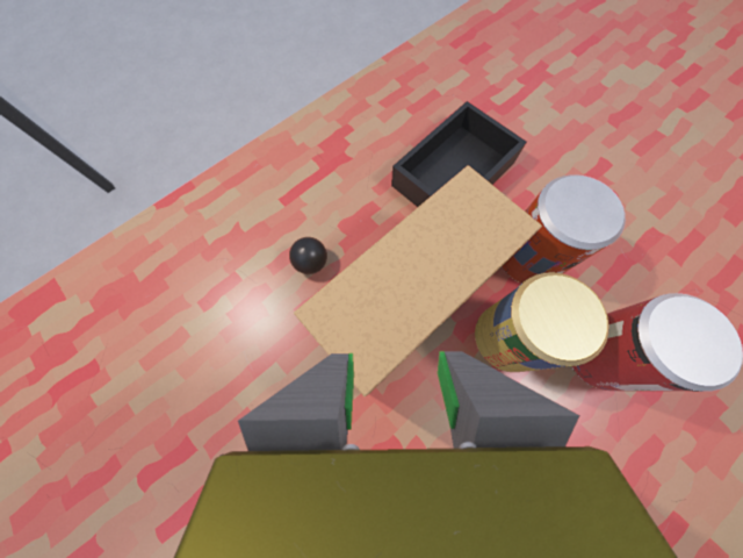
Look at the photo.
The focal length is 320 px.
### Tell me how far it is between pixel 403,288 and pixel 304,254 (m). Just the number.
0.144

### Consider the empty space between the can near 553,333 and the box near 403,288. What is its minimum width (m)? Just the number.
0.022

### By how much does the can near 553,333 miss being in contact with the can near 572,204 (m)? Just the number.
0.027

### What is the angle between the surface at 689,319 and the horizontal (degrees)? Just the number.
0

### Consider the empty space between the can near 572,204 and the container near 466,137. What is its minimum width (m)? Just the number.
0.055

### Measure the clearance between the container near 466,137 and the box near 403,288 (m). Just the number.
0.006

